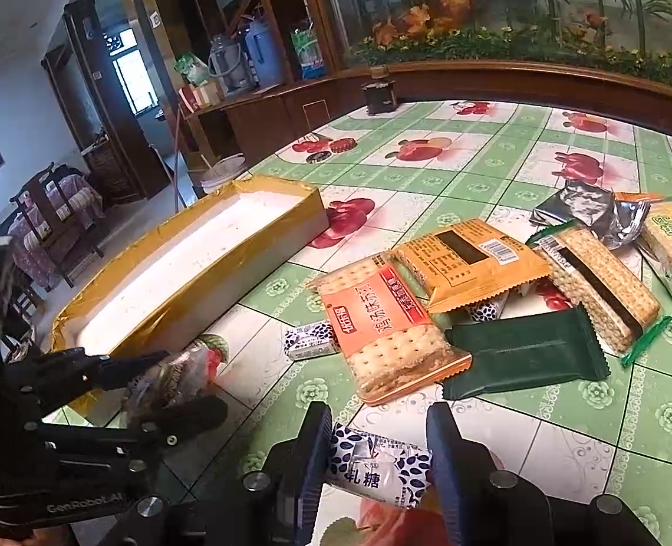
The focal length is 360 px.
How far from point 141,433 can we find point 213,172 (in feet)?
7.025

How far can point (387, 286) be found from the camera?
0.236 meters

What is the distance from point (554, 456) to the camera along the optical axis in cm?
13.9

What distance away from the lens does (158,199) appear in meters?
3.284

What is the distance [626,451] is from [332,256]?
0.269 m

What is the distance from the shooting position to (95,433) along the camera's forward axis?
0.119 metres

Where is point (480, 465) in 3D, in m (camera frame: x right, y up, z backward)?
(0.034, -0.045, -0.072)

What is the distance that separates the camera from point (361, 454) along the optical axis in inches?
3.95

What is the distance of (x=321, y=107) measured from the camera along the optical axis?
59.33 inches

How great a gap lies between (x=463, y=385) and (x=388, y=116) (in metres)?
0.566

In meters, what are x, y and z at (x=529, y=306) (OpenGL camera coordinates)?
(0.127, -0.020, -0.215)

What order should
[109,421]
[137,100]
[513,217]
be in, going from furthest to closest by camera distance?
1. [137,100]
2. [513,217]
3. [109,421]

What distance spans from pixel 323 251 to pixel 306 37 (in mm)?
1473

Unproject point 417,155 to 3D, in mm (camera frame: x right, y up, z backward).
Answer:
(102, 155, -447)

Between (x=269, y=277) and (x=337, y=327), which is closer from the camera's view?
(x=337, y=327)

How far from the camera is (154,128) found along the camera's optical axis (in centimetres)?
368.7

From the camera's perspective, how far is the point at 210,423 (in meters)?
0.168

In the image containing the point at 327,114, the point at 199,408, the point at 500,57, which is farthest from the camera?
the point at 327,114

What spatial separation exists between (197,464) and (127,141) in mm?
3923

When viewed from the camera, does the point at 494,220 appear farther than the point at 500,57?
No

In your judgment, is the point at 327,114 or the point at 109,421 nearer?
the point at 109,421

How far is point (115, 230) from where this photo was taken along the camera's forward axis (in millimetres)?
3091

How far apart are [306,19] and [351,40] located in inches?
9.32
